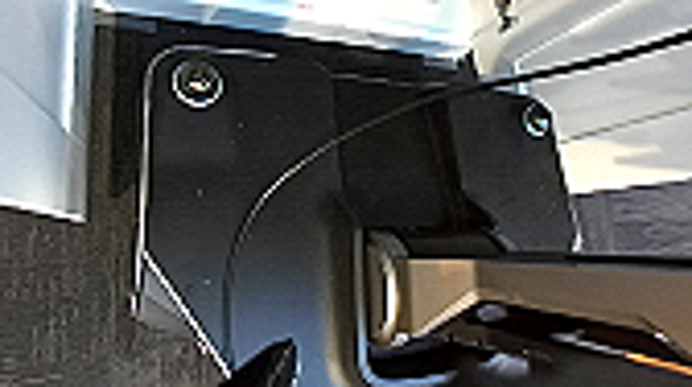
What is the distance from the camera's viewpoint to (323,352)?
412 millimetres

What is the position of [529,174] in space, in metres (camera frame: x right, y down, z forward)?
(0.313, -0.048, 0.614)

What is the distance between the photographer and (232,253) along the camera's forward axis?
1.332 feet

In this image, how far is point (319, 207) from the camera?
0.456m

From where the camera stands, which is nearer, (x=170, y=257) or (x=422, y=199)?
(x=170, y=257)

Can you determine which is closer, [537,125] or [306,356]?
[306,356]

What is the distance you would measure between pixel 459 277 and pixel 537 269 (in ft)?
0.231

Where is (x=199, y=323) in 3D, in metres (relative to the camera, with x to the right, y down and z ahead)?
(-0.146, 0.123, 0.380)

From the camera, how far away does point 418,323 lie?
0.346 m

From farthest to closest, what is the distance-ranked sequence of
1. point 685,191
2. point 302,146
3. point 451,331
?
point 685,191
point 302,146
point 451,331

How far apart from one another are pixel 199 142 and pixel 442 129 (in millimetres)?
366

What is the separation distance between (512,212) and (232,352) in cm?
45.2

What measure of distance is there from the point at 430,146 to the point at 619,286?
410 mm

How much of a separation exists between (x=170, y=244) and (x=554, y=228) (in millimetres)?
573

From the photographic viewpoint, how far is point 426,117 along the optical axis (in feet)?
2.000

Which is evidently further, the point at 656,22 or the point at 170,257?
the point at 656,22

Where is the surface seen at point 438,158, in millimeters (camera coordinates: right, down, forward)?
(155, -72, 586)

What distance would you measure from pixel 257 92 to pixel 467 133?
328 millimetres

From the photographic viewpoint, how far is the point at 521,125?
632mm

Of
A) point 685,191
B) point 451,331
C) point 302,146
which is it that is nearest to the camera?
point 451,331

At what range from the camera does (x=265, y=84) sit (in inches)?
18.50

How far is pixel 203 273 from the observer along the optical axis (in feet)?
1.285

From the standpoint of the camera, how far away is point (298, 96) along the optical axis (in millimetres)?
485
